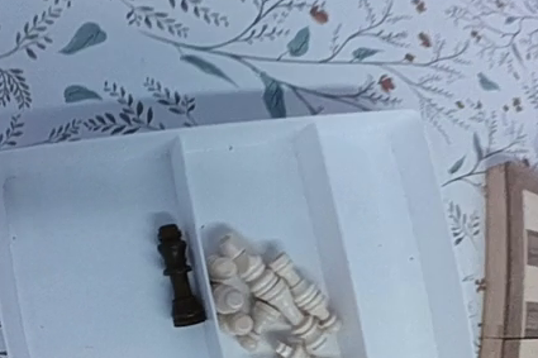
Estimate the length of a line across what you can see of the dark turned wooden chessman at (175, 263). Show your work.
Real size ≈ 5.4 cm
Opposite edges: (166, 225), (190, 324)
Size in pixels = √((190 - 166)² + (324 - 225)²) = 102 px
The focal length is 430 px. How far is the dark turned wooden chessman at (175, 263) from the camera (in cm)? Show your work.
Depth = focal length × real size / size in pixels = 430 × 5.4 / 102 = 22.8 cm
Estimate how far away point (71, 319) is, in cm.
20.7
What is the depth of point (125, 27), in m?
0.260
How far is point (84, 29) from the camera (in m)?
0.250
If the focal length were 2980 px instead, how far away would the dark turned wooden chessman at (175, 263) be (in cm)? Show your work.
Depth = focal length × real size / size in pixels = 2980 × 5.4 / 102 = 157.8 cm
